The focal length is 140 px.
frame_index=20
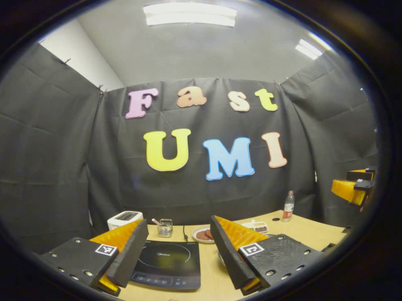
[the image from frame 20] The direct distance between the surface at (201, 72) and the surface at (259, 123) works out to one hundred eighty-seven centimetres.
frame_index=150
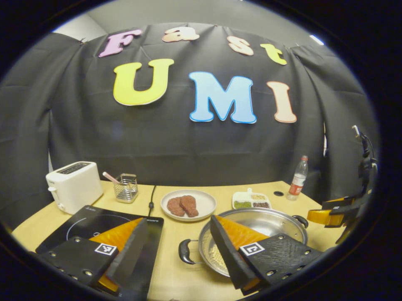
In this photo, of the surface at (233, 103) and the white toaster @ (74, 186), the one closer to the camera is the white toaster @ (74, 186).
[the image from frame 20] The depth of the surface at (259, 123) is one hundred seven centimetres.
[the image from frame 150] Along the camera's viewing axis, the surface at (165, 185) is seventy centimetres out.
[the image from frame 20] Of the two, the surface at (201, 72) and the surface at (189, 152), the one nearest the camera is the surface at (189, 152).
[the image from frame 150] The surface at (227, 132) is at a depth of sixty-nine centimetres.
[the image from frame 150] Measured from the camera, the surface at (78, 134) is fifty-five centimetres away.
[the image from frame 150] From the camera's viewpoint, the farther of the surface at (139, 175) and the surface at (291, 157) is the surface at (291, 157).
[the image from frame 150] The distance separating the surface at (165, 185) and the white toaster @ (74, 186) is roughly forty-eight centimetres.
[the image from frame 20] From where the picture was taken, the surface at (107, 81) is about one hundred fifty-one centimetres away.
